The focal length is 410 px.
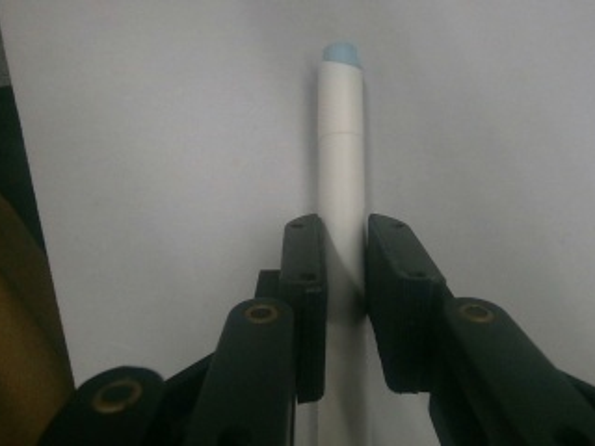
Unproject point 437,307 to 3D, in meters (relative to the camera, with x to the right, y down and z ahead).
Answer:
(0.024, 0.015, 0.070)

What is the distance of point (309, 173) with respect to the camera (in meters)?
0.117

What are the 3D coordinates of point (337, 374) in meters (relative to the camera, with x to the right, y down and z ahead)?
(0.008, 0.031, 0.083)

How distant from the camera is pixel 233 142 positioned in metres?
0.119

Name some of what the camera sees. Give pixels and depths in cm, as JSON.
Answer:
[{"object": "white marker", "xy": [343, 119], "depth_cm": 9.2}]

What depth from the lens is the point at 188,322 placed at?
0.109 meters

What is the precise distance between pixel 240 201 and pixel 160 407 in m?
0.069

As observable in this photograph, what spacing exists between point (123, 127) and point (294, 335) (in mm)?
88

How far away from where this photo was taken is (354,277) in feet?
0.287

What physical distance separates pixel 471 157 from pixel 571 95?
0.038 metres

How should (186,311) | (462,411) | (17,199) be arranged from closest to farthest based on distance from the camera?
(462,411) → (186,311) → (17,199)

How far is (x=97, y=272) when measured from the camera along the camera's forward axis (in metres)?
0.111

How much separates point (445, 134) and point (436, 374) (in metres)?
0.075

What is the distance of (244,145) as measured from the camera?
0.119 m

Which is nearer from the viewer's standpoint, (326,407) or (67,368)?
(326,407)

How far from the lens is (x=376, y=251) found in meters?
0.083

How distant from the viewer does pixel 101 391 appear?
54mm

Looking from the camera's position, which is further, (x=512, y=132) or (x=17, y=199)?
(x=17, y=199)
